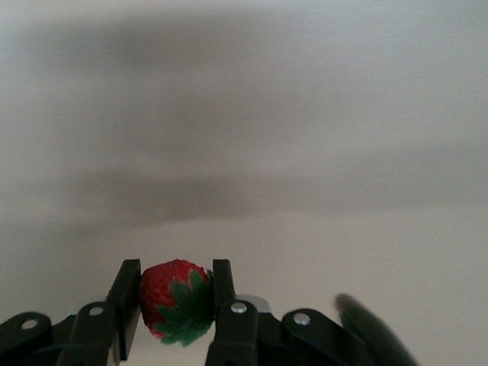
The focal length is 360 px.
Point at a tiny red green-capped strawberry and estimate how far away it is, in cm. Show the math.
Pixel: (175, 301)
Opposite edges: (177, 260), (177, 342)
Apparent span = 342 − 260 = 82 px
True span ≈ 3.1 cm
Depth = focal length × true span ÷ apparent span = 360 × 3.1 ÷ 82 = 13.6 cm
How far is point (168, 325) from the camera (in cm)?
13.6
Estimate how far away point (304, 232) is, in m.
0.240
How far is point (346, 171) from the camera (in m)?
0.222
